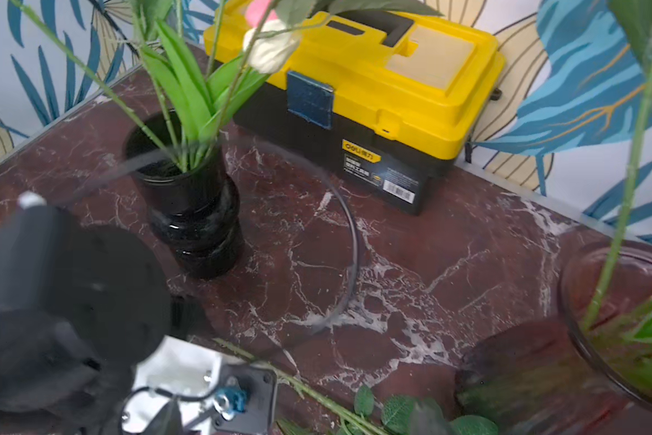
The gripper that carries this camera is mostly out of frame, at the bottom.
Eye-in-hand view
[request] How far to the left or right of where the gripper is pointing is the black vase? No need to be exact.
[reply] Left: 100 millimeters.
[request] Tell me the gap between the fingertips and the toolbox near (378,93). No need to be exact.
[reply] 366 millimeters.
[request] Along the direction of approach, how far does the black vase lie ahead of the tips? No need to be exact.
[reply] 264 millimeters.
